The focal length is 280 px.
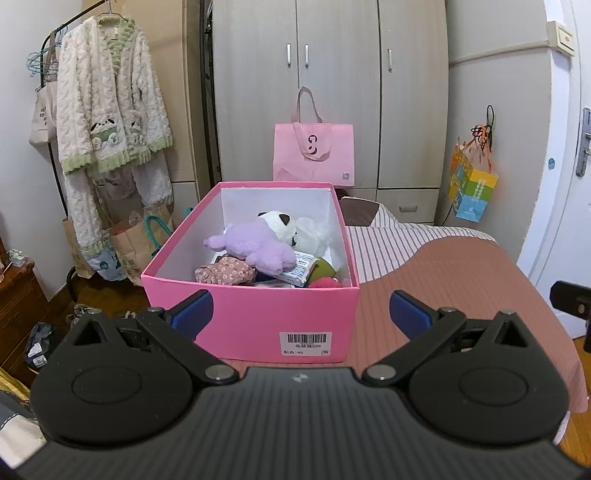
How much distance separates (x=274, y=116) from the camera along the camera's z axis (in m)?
1.07

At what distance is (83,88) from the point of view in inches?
25.04

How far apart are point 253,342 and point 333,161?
34.56 inches

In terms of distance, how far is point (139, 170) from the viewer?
43.89 inches

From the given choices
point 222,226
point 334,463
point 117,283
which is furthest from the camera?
point 117,283

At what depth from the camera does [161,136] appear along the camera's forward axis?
3.426 ft

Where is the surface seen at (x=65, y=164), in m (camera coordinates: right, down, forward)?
(-0.776, -0.212, 0.651)

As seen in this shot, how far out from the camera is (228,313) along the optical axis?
0.775ft

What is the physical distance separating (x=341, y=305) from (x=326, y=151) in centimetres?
88.3

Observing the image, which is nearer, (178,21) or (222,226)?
(222,226)

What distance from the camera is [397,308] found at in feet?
0.39

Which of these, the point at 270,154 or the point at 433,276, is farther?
the point at 270,154

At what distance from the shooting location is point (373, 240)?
51.3 cm

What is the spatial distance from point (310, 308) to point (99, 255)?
1280 millimetres

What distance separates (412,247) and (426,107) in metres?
0.89

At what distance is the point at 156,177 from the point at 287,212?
982 mm

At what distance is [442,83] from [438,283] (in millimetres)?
1062

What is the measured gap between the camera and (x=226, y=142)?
111.0 centimetres

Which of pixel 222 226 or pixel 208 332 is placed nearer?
pixel 208 332

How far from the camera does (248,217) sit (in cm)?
50.2

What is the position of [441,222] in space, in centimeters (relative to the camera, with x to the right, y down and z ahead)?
(73.2, -2.9, 128.9)

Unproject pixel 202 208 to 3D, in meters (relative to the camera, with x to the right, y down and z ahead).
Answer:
(-0.144, -0.031, 0.396)

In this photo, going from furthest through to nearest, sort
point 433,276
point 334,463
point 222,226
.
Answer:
point 222,226 → point 433,276 → point 334,463
